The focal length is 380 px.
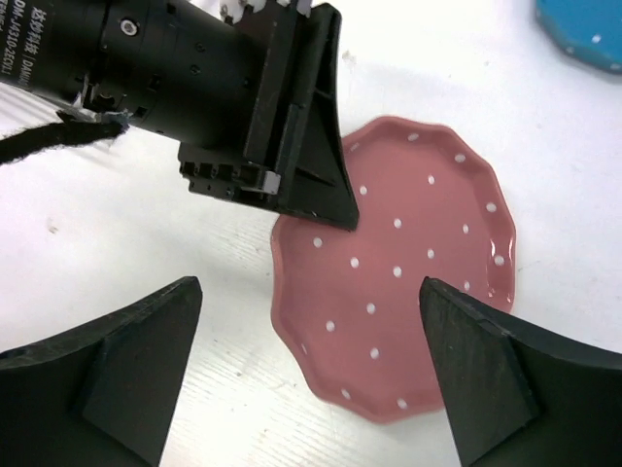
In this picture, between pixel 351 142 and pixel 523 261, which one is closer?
pixel 351 142

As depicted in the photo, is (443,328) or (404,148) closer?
(443,328)

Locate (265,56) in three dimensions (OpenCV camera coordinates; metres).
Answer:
(-0.017, -0.073, 0.159)

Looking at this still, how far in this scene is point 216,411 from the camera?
1.026ft

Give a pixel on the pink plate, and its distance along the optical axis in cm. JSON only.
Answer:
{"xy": [418, 264], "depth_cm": 25.6}

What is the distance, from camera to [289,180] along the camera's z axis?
17.2 centimetres

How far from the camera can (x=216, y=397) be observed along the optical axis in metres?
0.32

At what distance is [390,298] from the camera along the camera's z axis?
0.25 meters

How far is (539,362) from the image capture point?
71 millimetres

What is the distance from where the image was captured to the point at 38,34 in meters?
0.12

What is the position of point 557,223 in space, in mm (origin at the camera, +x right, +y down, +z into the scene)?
(212, -7, 322)

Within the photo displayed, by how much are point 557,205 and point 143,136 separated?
0.41 metres

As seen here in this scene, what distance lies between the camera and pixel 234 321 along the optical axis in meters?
0.33

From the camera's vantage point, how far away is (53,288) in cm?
36.5

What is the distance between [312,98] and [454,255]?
14.9 centimetres

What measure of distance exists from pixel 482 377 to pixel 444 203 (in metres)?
0.19

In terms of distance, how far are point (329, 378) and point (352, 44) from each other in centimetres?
33.9

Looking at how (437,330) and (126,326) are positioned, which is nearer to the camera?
(126,326)
